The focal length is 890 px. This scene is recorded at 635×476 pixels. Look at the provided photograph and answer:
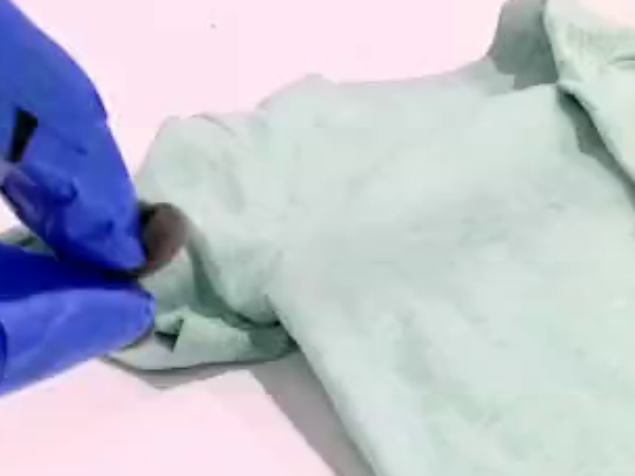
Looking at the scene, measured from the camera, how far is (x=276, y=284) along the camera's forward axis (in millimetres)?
192

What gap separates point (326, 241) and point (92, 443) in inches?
2.99

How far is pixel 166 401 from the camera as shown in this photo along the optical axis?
18.0cm

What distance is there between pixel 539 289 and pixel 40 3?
1.110ft

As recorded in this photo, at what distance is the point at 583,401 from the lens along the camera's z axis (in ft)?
0.547

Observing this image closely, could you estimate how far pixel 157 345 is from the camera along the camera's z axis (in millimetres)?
188

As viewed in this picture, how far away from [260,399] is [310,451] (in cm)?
1.9

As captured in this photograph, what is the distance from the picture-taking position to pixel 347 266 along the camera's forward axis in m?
0.202

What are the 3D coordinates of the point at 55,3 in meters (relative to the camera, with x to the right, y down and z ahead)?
(-0.128, -0.125, 0.445)

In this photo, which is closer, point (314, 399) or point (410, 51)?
point (314, 399)

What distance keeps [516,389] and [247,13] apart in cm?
29.9

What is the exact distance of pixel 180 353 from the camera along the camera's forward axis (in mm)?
185

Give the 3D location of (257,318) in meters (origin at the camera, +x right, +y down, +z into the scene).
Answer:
(-0.013, 0.019, 0.194)

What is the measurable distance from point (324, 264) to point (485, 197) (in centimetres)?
5.0

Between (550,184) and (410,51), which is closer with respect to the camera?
(550,184)

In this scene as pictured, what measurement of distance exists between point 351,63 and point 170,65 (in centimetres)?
7.2

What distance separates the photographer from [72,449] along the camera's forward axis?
16.7 centimetres

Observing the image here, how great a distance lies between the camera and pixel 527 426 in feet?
0.530

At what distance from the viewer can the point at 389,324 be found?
185mm

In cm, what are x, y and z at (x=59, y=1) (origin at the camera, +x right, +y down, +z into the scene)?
(-12.7, -12.7, 44.8)
